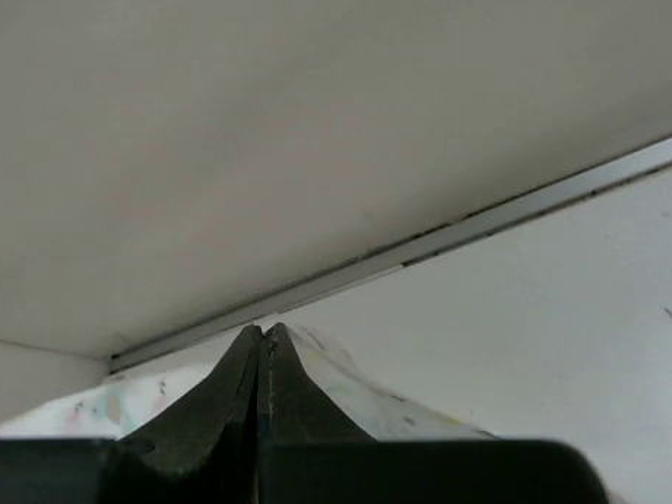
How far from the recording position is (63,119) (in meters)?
0.437

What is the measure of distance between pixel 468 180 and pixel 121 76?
0.326 m

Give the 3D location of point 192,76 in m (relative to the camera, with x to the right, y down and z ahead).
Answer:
(-0.104, -0.127, 0.412)

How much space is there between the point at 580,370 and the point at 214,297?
0.454 meters

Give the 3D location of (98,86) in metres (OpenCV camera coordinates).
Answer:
(-0.174, -0.122, 0.411)

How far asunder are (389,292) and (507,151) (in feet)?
0.662

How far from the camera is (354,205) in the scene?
587 mm

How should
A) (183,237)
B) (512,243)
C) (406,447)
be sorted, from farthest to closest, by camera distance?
1. (183,237)
2. (512,243)
3. (406,447)

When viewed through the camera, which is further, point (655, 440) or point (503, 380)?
point (503, 380)

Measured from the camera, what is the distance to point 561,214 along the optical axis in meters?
0.553

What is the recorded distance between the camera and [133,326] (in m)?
0.839

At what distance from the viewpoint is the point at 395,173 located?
1.781 ft

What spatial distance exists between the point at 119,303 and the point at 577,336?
558 mm

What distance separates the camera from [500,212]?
0.598 metres

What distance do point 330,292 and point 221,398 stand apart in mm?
610

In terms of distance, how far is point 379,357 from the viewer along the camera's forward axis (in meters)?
0.625

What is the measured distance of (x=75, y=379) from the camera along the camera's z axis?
3.087ft

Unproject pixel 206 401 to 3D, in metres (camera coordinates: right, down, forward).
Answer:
(-0.021, 0.024, 0.093)

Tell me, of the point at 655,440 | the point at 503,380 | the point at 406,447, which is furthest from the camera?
the point at 503,380

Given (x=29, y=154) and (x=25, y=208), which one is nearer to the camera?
(x=29, y=154)

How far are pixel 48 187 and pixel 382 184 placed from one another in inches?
12.30

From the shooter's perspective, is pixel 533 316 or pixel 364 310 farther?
pixel 364 310

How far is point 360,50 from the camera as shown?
1.339 feet
